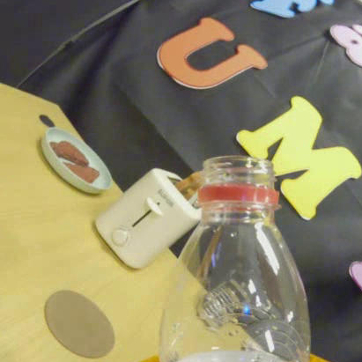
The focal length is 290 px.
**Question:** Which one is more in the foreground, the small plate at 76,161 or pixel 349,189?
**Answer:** small plate at 76,161

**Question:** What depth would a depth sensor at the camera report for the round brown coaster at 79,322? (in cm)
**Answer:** 28.2

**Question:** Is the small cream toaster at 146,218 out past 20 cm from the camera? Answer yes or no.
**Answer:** Yes

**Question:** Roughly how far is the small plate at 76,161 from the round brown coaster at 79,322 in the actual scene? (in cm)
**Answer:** 46.7

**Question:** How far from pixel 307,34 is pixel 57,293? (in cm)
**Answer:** 112.6

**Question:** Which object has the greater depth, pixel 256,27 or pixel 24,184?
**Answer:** pixel 256,27

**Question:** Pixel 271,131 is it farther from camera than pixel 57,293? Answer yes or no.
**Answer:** Yes

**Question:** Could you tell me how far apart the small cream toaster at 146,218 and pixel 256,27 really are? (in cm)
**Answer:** 88.0

